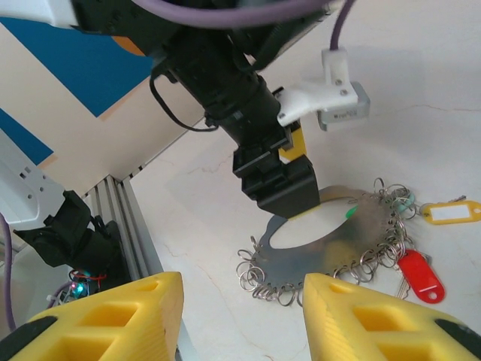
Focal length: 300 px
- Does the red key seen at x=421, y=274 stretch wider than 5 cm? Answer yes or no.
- no
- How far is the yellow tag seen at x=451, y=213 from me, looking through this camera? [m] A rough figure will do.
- Its depth is about 0.28 m.
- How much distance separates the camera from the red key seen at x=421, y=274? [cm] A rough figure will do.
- Roughly 25 cm.
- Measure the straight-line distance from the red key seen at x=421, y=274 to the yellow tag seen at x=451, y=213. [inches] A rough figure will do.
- Roughly 3 in.
